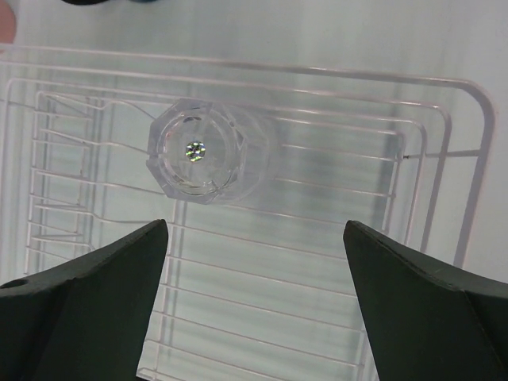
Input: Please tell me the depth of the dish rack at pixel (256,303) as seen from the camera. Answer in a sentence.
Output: The range from the camera to the dish rack at pixel (256,303) is 30.4 centimeters.
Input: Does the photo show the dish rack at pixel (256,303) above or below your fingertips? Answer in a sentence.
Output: In the photo, the dish rack at pixel (256,303) is below the fingertips.
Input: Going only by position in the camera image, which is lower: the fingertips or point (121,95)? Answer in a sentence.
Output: In the camera image, the fingertips appear lower than point (121,95).
